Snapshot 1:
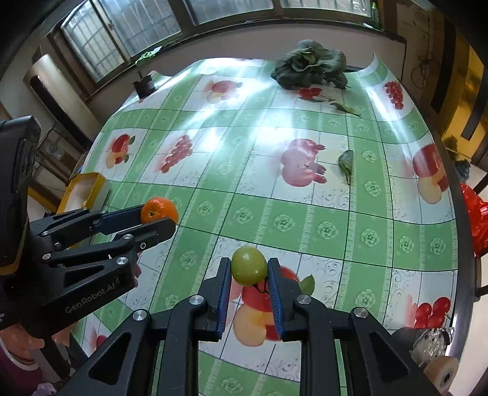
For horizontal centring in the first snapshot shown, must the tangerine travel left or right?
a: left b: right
b
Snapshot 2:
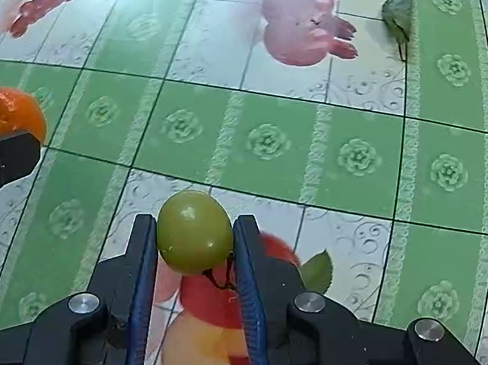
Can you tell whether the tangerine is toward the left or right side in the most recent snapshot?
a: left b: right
a
